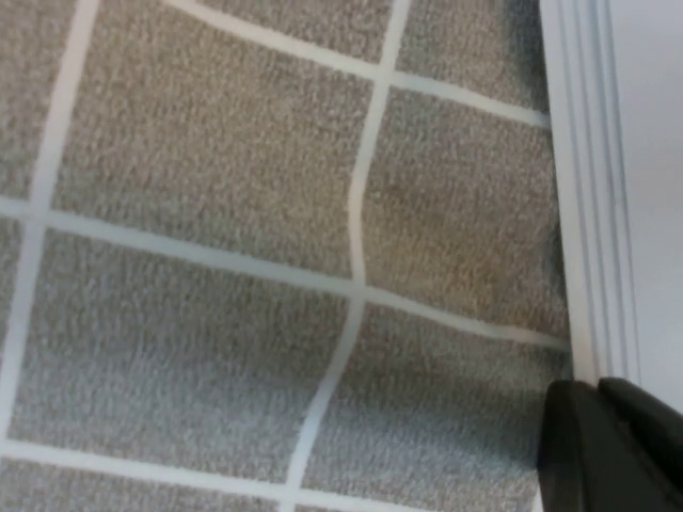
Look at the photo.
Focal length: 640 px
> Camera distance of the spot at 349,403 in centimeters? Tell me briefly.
11.7 centimetres or so.
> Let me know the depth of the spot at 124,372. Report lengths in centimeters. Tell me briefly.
The depth is 10.9 centimetres.
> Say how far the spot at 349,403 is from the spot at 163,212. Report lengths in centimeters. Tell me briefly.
Around 4.7 centimetres, point to point.
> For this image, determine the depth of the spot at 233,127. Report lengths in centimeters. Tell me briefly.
Maybe 11.1 centimetres.
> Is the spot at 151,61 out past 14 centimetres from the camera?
Nope.
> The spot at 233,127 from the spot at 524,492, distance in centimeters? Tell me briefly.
Approximately 8.8 centimetres.
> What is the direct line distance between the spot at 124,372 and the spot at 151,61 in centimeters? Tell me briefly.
Roughly 5.2 centimetres.
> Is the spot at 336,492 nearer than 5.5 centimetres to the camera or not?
Nope.
